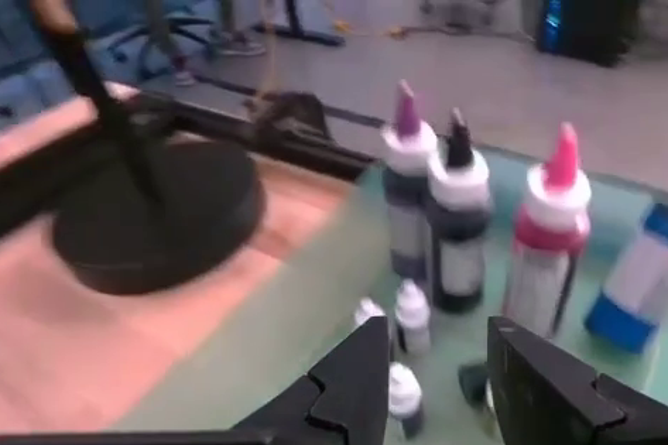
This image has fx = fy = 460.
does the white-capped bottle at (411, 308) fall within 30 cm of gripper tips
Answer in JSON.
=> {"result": true}
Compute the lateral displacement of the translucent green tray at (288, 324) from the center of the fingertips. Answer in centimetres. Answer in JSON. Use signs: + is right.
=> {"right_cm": -7.9}
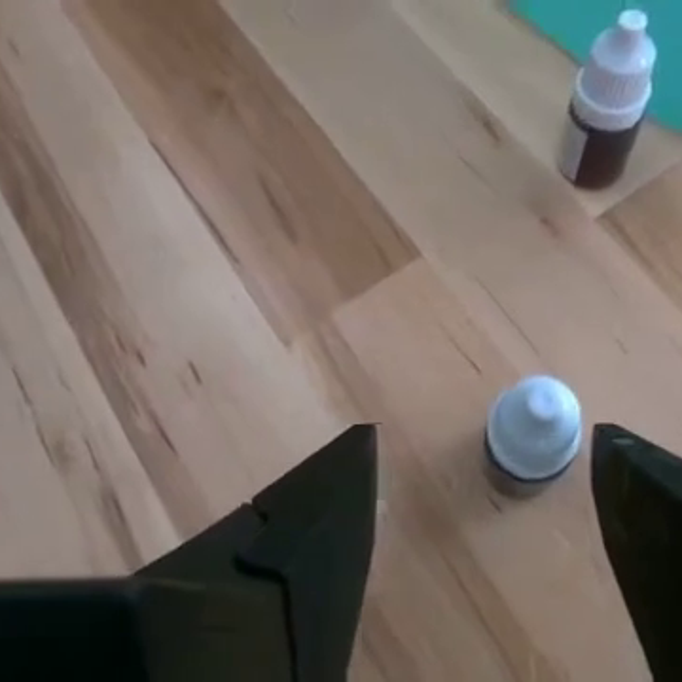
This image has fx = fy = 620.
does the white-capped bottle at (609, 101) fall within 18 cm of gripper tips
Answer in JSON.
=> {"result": true}
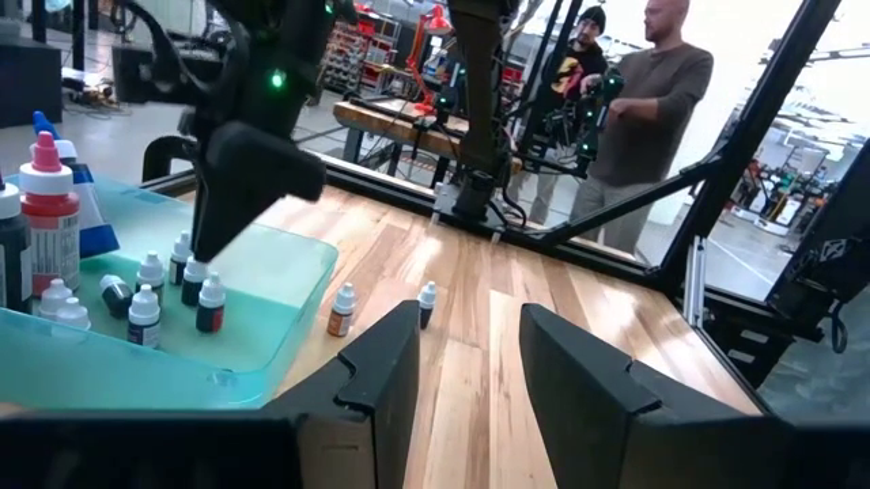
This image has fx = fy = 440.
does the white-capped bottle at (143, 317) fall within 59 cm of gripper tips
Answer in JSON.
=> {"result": true}
